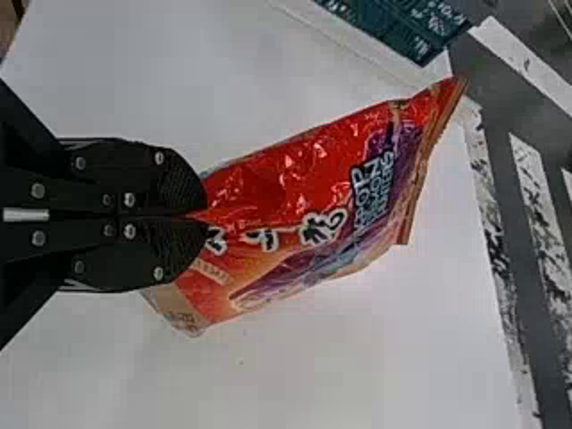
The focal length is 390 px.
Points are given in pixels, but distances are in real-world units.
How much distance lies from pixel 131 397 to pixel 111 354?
0.03m

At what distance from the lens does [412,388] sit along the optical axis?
1.299ft

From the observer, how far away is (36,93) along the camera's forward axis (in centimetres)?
31.9

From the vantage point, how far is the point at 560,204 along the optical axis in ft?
8.51

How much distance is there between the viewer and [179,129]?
1.212 feet

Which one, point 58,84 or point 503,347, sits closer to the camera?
point 58,84

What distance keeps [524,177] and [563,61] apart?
2.64 metres

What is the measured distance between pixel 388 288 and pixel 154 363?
25.4 cm

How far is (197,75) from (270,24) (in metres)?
0.15

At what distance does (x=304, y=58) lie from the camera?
0.50m

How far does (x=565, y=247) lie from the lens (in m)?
2.40

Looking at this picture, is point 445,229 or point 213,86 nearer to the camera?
point 213,86

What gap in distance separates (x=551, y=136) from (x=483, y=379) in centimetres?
329.4

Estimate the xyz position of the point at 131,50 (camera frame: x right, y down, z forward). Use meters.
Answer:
(-0.142, -0.152, 0.375)

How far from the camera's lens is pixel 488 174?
2.19m

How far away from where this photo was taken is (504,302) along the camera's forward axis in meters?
1.82

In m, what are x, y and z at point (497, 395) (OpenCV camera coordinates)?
(0.265, 0.228, 0.459)

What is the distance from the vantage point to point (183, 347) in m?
0.30

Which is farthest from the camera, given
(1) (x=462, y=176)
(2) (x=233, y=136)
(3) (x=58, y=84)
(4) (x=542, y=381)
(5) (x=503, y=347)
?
(4) (x=542, y=381)

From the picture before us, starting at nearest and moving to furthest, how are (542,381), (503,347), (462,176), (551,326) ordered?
(503,347), (462,176), (542,381), (551,326)

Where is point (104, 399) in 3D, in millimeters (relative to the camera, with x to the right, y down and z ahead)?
(-119, 123, 270)

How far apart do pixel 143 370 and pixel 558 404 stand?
221.1cm

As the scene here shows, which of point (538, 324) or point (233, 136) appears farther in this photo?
point (538, 324)
